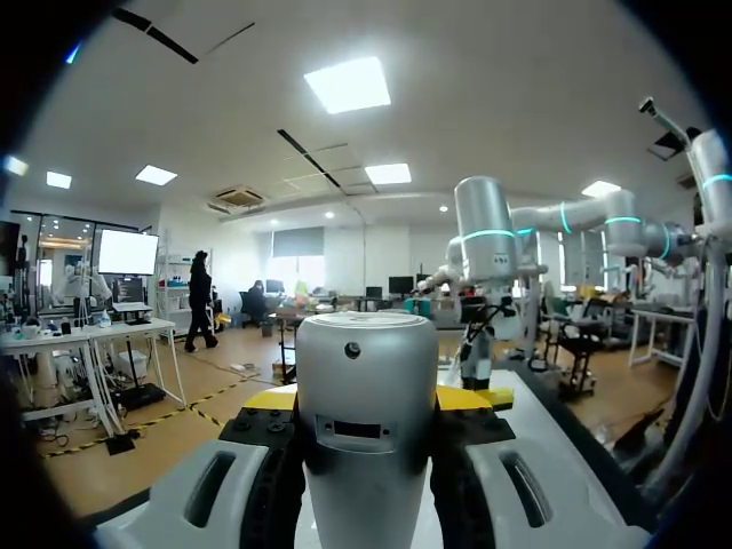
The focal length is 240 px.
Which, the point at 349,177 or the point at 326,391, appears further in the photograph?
the point at 349,177

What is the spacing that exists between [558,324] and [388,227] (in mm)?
3884

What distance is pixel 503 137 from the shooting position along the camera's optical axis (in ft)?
6.764

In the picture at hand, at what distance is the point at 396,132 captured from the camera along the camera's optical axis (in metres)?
2.235

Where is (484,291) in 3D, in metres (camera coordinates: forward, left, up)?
(0.359, -0.181, -0.013)

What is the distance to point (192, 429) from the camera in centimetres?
113.8

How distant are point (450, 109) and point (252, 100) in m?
1.808

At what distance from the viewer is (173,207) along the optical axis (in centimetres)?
339.3

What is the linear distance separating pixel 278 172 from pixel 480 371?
11.598ft

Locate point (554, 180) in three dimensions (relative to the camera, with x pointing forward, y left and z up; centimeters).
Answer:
(270.7, -282.9, 159.3)

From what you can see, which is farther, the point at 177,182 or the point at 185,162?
the point at 177,182

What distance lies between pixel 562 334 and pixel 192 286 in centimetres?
496.3

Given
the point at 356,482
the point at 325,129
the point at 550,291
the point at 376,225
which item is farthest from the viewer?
the point at 376,225

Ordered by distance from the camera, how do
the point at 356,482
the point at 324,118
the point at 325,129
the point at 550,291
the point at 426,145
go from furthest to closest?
the point at 550,291 > the point at 426,145 > the point at 325,129 > the point at 324,118 > the point at 356,482

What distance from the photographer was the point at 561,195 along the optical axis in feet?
10.402

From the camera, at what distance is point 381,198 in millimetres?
4044

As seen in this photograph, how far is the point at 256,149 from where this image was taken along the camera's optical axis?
7.630 feet

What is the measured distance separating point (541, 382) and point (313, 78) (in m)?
2.180

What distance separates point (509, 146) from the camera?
2.211m

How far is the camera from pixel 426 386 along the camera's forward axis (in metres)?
0.077

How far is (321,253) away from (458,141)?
148.95 inches

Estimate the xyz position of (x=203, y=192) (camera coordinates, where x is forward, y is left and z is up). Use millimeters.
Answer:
(3204, 2887, 1546)

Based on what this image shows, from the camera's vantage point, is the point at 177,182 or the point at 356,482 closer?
the point at 356,482
